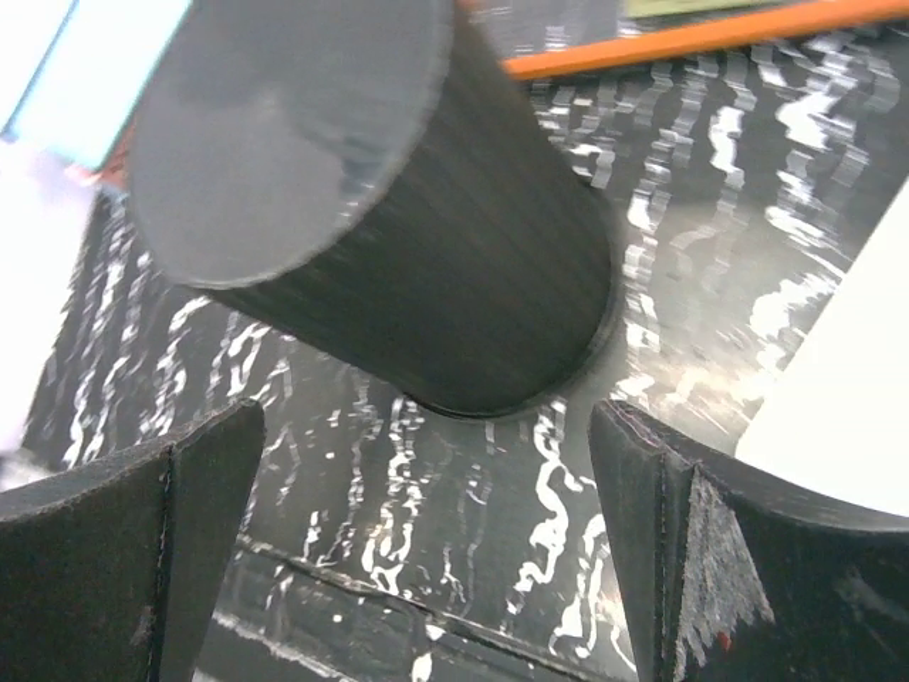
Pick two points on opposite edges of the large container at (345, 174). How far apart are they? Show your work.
Real size ≈ 31.8 cm
Edges: (159, 64), (611, 287)
Size in the image = √((611 - 159)² + (287 - 64)²) = 504 px
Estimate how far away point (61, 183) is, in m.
0.768
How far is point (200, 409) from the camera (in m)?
0.601
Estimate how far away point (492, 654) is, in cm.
41.6
